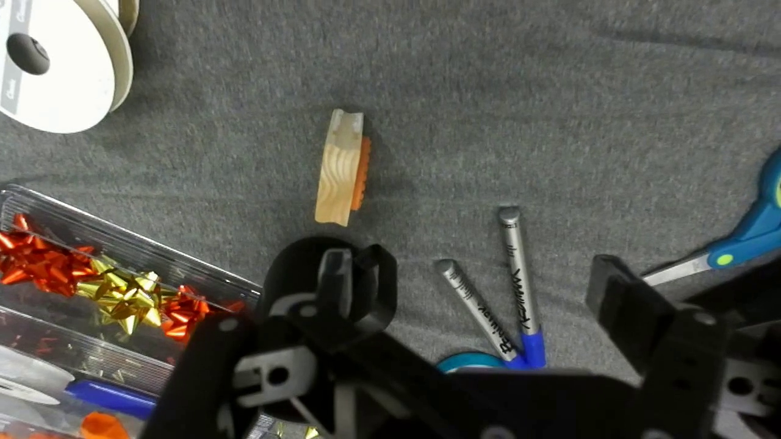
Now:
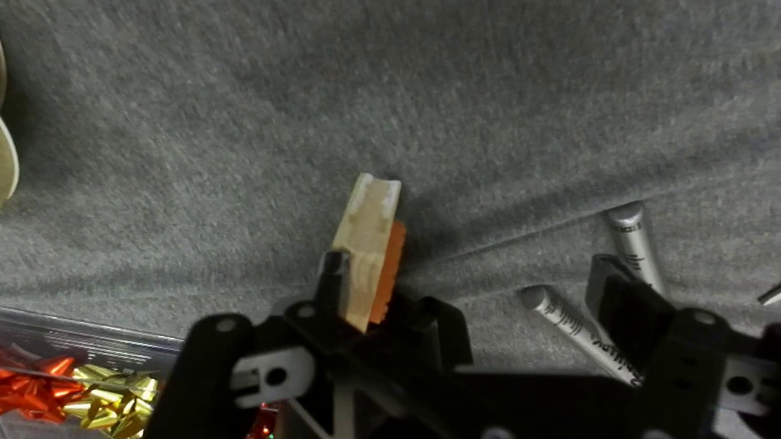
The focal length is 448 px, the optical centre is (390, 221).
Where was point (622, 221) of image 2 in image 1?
[506, 220]
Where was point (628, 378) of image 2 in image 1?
[498, 343]
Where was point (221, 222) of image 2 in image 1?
[239, 155]
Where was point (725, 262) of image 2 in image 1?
[569, 267]
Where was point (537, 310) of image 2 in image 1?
[444, 274]
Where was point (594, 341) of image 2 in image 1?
[479, 307]
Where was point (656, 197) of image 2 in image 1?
[531, 211]
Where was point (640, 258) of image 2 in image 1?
[514, 248]
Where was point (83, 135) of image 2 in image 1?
[165, 77]
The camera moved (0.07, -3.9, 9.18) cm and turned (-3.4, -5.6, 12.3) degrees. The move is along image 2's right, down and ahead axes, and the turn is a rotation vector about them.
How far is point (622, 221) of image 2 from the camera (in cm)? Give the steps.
In image 1: (506, 220)
Lens distortion: small
Corrected for the turn = (506, 220) rotated by (3.4, 5.6, -12.3) degrees = (548, 163)
Shift in x = 548 - 622 = -74 px
Pixels from centre = 548 - 390 = 158 px
Depth = (focal length * move right - pixels from centre * move ahead) / shift = (448 * 0.07 - 158 * 9.18) / (-74) = (31.36 - 1450.44) / (-74) = -1419.08 / (-74) = 19.2 cm
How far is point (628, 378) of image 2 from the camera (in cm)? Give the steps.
In image 1: (498, 343)
Lens distortion: small
Corrected for the turn = (498, 343) rotated by (3.4, 5.6, -12.3) degrees = (565, 288)
Shift in y = 288 - 378 = -90 px
Pixels from centre = 288 - 221 = 67 px
Depth = (focal length * move down - pixels from centre * move ahead) / shift = (448 * (-3.9) - 67 * 9.18) / (-90) = (-1747.2 - 615.06) / (-90) = -2362.26 / (-90) = 26.2 cm
